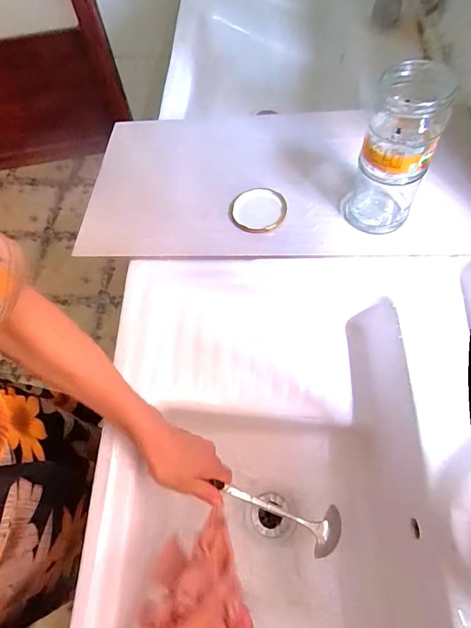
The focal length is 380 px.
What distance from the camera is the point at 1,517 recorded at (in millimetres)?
334

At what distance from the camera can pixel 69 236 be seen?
1.595 meters

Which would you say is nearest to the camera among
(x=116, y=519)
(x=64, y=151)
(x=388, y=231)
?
(x=116, y=519)

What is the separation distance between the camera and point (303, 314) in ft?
1.803

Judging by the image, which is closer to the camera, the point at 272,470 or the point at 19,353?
the point at 19,353

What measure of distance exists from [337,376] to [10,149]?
73.65 inches

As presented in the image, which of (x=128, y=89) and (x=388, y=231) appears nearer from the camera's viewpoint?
(x=388, y=231)

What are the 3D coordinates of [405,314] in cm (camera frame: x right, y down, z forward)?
(25.3, 0.1, 56.1)

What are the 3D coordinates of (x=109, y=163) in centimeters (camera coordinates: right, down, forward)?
(-23.2, -27.8, 69.9)

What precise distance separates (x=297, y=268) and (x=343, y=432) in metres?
0.271

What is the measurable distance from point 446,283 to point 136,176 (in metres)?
0.544

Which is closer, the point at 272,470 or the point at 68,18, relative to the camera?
the point at 272,470

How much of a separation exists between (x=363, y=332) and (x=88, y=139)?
160.9cm

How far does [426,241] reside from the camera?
1.610 feet

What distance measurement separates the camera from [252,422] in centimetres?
61.6

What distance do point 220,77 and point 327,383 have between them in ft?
3.263

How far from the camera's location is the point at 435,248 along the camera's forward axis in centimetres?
48.7

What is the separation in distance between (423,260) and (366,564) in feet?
1.440

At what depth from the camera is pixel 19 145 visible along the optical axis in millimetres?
1733

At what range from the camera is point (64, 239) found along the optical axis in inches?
62.55

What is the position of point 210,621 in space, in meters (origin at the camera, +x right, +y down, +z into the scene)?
(-0.024, 0.296, 0.363)

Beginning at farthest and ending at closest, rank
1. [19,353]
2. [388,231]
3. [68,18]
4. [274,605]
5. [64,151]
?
[64,151] > [68,18] > [274,605] > [388,231] > [19,353]

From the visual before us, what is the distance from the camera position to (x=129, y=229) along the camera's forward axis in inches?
22.20
